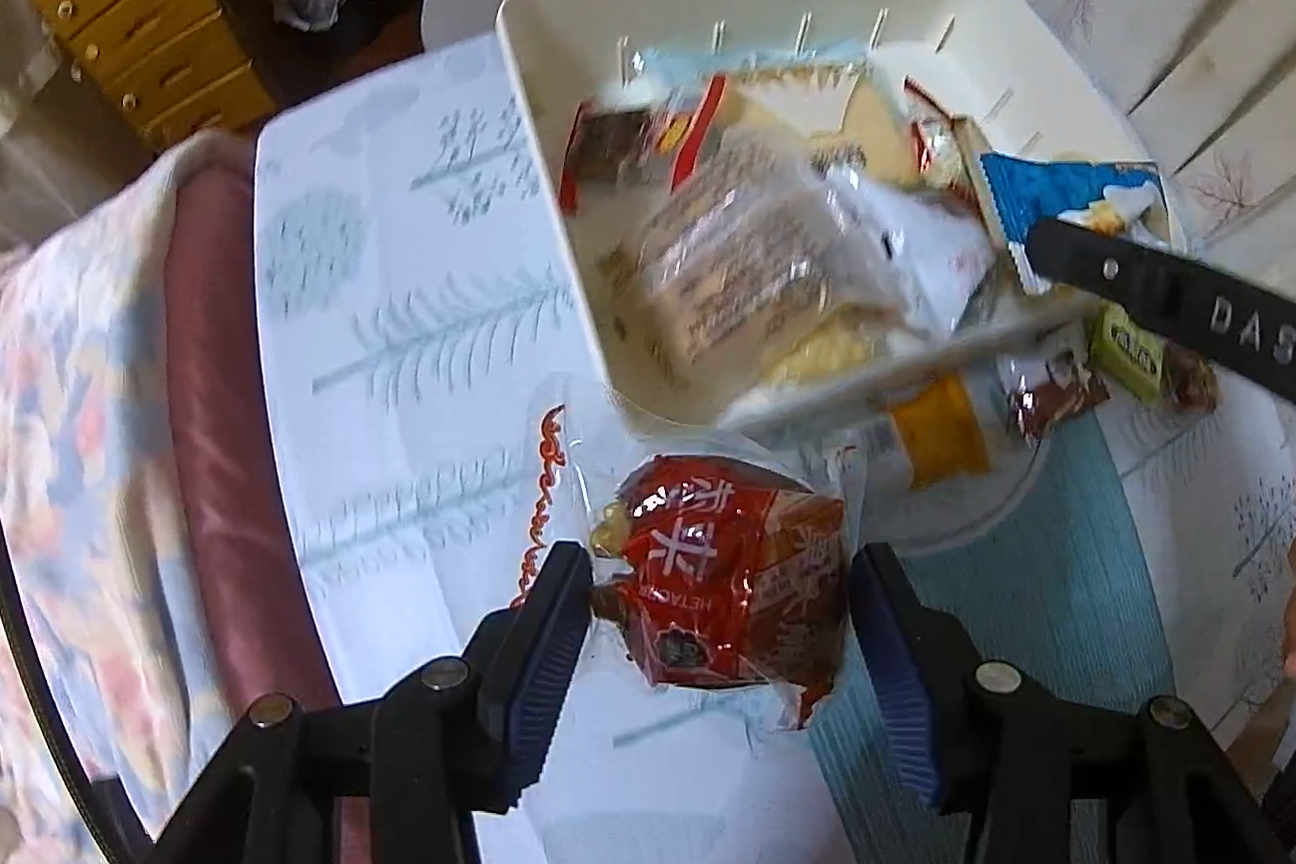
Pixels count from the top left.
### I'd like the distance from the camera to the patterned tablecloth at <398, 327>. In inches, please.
It's 11.4 inches away.

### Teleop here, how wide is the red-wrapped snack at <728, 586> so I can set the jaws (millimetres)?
Best guess: 42 millimetres.

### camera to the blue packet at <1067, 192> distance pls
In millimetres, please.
The blue packet at <1067, 192> sits about 171 millimetres away.

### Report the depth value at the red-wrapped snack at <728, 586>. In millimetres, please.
About 101 millimetres.

